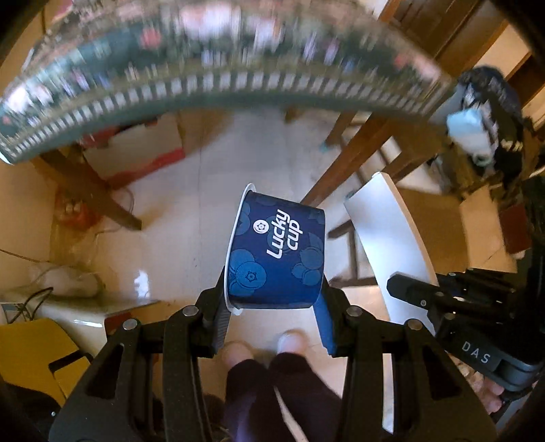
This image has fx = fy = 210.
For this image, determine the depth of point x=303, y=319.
73.1 centimetres
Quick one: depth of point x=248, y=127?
94.5 centimetres
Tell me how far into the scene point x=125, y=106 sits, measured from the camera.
17.2 centimetres
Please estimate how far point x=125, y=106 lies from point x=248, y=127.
83.6 centimetres
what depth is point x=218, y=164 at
85.5 centimetres
